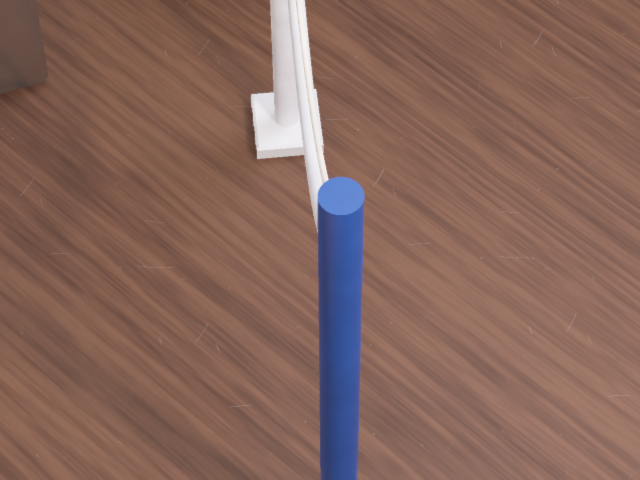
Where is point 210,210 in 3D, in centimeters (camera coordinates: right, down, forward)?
(-8.6, -2.3, 154.3)

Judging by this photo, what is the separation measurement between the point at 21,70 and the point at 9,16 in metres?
0.079

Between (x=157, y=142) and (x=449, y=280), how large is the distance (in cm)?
26.7

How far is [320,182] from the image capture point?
1.210m

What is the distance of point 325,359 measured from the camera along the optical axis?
1130mm

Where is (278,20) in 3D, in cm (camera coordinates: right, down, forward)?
(-3.1, -16.4, 146.2)

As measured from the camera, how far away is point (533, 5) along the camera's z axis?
166.1 centimetres

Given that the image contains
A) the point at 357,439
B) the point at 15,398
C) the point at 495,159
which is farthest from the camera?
the point at 495,159

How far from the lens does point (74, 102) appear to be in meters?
1.604

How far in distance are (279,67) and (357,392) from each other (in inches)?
16.18

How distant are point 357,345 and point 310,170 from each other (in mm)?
147

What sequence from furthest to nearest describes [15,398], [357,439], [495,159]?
[495,159], [15,398], [357,439]

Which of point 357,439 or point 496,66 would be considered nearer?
point 357,439

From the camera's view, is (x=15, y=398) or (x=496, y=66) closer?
(x=15, y=398)

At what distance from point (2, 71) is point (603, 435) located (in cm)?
56.2

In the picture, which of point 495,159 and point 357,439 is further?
point 495,159

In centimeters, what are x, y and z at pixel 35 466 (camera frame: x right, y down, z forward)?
(-20.6, 16.4, 141.7)

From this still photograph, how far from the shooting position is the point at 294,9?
4.165ft

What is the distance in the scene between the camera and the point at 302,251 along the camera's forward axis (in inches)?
59.87

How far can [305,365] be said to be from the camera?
1.463 meters

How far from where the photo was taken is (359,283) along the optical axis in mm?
1068

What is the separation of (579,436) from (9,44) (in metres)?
0.542

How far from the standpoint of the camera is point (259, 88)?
1.612m
